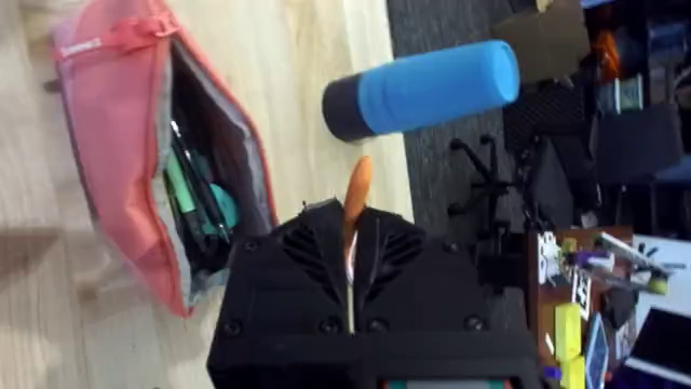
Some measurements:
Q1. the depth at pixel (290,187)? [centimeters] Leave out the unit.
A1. 41.2

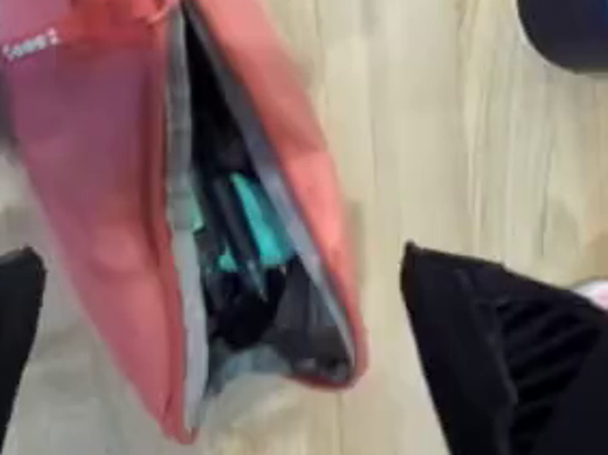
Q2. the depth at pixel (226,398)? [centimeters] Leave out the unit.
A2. 35.1

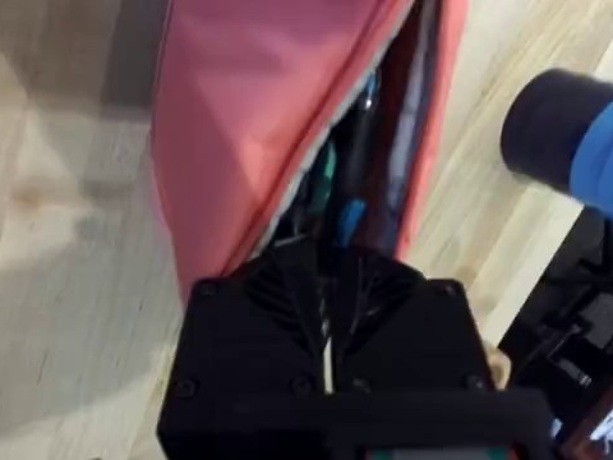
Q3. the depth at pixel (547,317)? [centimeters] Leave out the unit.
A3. 223.1

